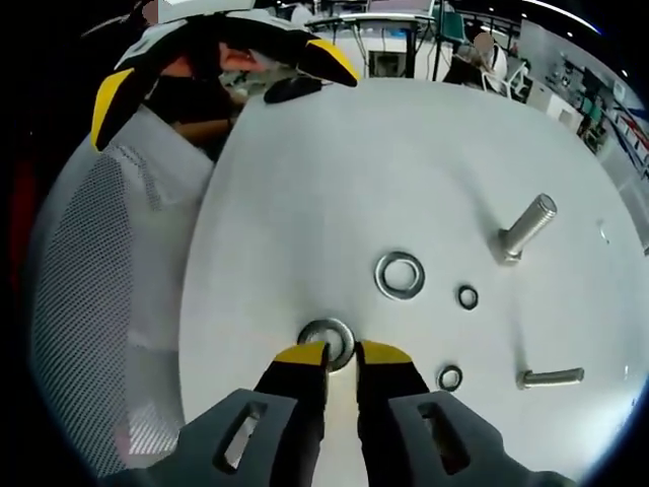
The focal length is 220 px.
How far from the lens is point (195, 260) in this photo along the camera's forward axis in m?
0.164

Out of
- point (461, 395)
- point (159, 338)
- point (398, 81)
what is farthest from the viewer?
point (398, 81)

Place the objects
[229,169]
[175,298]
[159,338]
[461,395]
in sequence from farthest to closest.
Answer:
[229,169] > [175,298] > [159,338] > [461,395]

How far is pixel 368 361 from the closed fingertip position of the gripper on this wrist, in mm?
43

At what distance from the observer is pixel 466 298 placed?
0.126m

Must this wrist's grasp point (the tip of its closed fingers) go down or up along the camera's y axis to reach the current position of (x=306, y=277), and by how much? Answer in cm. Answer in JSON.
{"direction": "up", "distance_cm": 4.1}

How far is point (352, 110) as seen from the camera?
270 mm

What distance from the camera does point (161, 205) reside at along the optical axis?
0.168 metres

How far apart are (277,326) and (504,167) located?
29.9cm

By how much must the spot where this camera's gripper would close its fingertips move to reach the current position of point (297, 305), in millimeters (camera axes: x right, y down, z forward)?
(-28, -23, 11)

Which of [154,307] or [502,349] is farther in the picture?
[154,307]

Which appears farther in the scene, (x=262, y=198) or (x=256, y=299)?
(x=262, y=198)

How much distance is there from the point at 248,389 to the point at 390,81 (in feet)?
1.766

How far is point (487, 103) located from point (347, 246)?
0.484 metres

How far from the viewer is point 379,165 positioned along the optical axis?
198 millimetres

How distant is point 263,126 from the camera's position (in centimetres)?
27.1

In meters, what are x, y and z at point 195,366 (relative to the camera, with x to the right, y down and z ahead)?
(-0.104, 0.089, 0.118)

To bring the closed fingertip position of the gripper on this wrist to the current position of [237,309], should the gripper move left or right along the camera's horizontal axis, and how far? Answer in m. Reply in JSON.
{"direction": "left", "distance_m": 0.072}

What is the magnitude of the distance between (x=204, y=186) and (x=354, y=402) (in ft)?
0.862

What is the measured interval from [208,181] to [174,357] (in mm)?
201

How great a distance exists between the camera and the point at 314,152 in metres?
0.217

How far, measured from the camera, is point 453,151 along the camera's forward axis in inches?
8.15

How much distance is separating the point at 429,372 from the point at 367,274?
0.078m

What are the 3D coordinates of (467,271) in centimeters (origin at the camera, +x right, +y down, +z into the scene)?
(9.9, 1.8, 13.6)

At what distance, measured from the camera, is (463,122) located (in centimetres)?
24.9

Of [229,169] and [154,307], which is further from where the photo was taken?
[229,169]

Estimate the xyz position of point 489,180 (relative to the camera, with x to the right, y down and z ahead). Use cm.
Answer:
(17.0, -7.4, 18.2)
